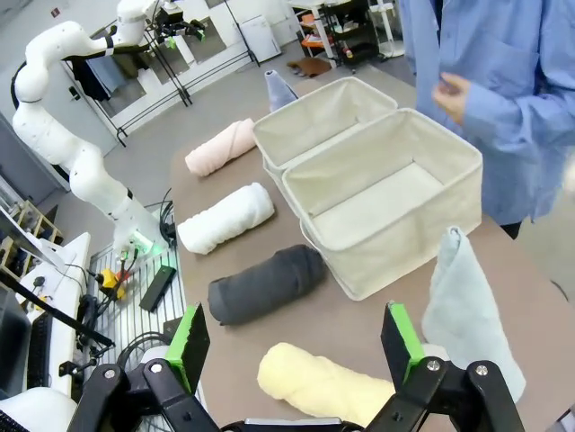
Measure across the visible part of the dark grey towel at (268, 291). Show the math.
Actual size ≈ 8.2 cm
Opposite edges: (256, 265), (277, 308)
Apparent size = √((277 − 256)² + (308 − 265)²) = 48 px
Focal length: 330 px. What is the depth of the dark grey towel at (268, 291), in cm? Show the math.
Depth = focal length × actual size / apparent size = 330 × 8.2 / 48 = 56.4 cm
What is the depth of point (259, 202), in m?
0.67
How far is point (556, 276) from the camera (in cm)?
115.0
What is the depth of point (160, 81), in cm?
402.2
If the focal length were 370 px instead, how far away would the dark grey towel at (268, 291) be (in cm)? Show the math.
Depth = focal length × actual size / apparent size = 370 × 8.2 / 48 = 63.2 cm
